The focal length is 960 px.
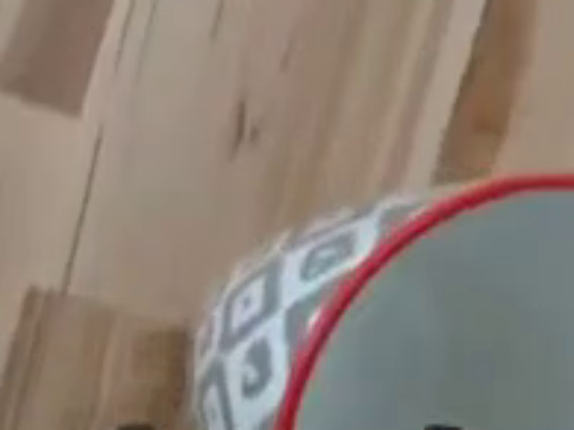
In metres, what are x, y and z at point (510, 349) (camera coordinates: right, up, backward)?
(0.033, -0.020, -0.144)

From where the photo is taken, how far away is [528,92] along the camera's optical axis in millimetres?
255

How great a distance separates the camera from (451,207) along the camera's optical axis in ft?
0.45

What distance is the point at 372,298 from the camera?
13.5 cm

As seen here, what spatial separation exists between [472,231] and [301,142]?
10.4 cm

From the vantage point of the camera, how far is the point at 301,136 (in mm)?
237

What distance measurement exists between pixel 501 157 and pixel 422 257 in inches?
4.85

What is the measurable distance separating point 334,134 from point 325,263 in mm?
94

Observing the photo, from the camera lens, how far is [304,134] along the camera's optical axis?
23.8 cm

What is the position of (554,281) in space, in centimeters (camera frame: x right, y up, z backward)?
(3.9, -1.0, -14.3)

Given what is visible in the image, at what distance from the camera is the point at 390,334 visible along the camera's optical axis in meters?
0.14

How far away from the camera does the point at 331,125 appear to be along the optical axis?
24.0 centimetres

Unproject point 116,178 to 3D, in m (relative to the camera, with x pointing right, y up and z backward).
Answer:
(-0.040, 0.008, -0.224)

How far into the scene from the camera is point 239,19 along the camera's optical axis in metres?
0.23

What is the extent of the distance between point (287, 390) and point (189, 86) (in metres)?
0.12

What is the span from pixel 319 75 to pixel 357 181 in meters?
0.03

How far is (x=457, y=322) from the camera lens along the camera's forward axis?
0.463ft
